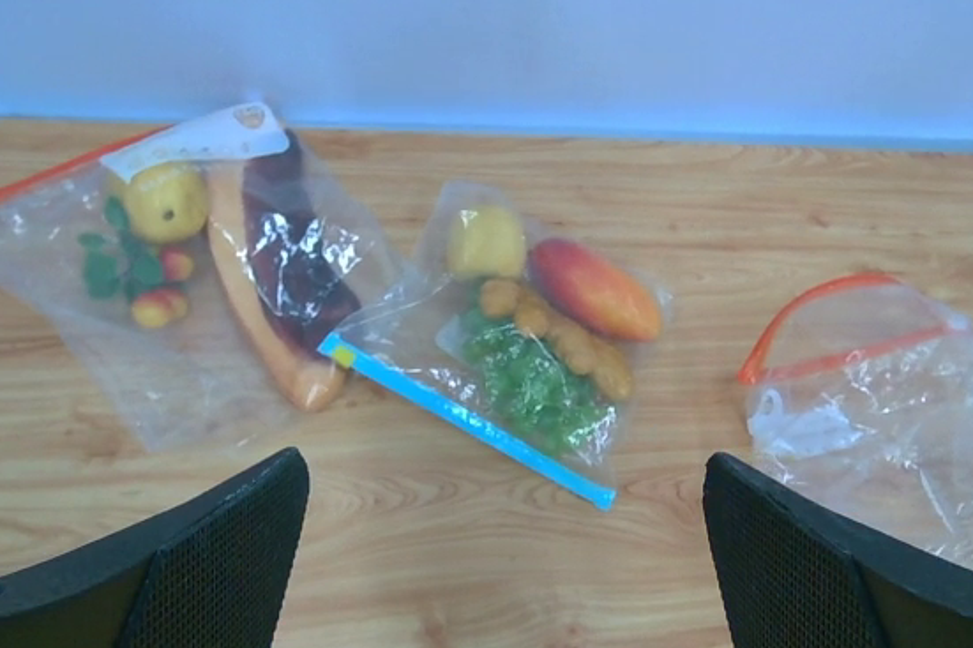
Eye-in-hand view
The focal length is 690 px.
### If the orange-yellow oval fruit at column 581, row 283 were nudged slightly to the right from the camera's view, would the orange-yellow oval fruit at column 581, row 283 and the blue zip strip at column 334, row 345 end up further apart or closer together?
further apart

### Viewing this photo upside down, on which side of the orange-yellow oval fruit at column 581, row 283 does the blue zip strip appear: left or right?
right

